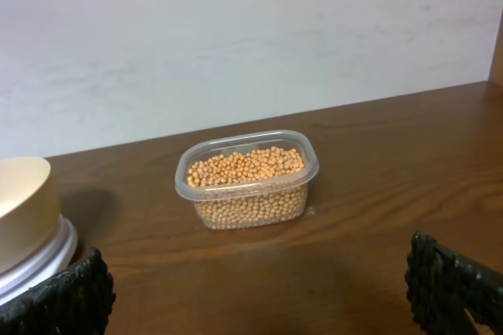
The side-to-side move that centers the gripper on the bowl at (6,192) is 30.5 centimeters to the left.
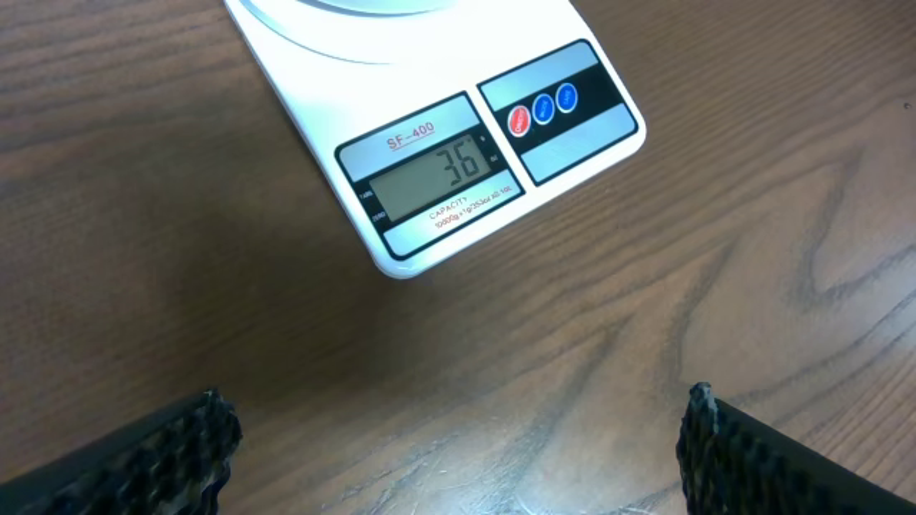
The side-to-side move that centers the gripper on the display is 0.3 centimeters to the left.
